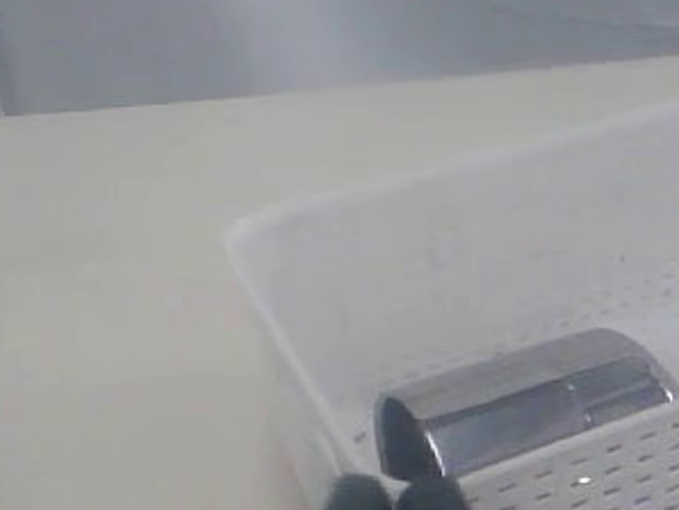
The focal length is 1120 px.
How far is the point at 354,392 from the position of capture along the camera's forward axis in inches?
16.62

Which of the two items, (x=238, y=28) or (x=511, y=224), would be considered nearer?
(x=511, y=224)

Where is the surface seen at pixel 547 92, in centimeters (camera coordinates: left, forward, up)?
(-12.2, 65.2, 9.5)

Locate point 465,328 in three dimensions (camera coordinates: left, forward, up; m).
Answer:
(-0.049, 0.431, -0.029)

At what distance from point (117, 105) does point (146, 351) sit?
1.129 ft

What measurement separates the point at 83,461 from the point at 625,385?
196 millimetres

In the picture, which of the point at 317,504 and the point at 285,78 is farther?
the point at 285,78

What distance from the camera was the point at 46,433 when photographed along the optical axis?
0.43 metres

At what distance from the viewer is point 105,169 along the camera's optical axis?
61.2cm

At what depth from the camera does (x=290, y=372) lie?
1.038 ft

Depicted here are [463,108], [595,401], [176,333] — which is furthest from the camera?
[463,108]

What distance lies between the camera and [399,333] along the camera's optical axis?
0.42 metres

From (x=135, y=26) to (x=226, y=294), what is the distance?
30.6cm

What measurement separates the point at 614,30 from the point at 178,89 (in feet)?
1.03

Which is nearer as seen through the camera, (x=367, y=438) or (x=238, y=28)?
(x=367, y=438)

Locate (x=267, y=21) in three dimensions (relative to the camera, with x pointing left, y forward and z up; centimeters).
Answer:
(4.7, 75.7, 15.6)

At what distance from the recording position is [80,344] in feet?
1.56

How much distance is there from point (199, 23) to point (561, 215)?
1.293ft

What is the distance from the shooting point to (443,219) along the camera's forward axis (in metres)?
0.40

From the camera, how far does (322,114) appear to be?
0.65 metres

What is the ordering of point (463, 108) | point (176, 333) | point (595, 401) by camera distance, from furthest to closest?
point (463, 108)
point (176, 333)
point (595, 401)

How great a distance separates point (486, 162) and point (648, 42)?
0.48 meters

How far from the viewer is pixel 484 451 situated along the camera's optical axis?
34.0 cm
